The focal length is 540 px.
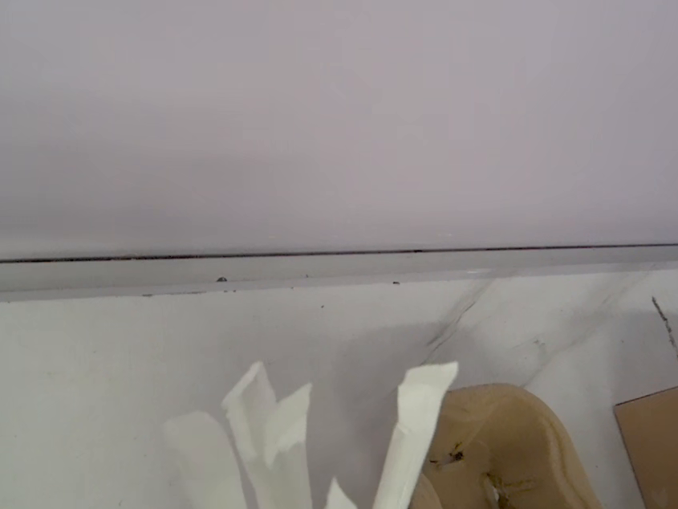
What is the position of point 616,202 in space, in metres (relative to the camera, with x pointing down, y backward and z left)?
(-0.036, -0.441, -0.200)

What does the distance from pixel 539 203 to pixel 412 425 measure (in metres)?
0.300

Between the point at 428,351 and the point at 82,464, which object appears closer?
the point at 82,464

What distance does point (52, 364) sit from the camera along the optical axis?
0.958ft

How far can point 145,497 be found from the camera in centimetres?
28.0

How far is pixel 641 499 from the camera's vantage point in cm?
38.2

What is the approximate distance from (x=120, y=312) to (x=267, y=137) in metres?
0.138

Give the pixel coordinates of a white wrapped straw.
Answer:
(272,466)

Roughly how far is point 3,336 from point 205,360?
11.8 cm

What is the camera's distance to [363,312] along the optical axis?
0.377 meters

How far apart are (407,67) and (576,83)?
99 millimetres

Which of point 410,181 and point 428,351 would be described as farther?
point 428,351

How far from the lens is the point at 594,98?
31.9 centimetres

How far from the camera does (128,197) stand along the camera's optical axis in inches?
11.81

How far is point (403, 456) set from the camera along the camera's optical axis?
0.154 metres

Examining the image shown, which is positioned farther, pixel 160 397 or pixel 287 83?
pixel 160 397

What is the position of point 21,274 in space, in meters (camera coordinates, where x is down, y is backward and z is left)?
(0.012, -0.319, 0.204)

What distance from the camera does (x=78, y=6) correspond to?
0.192 m
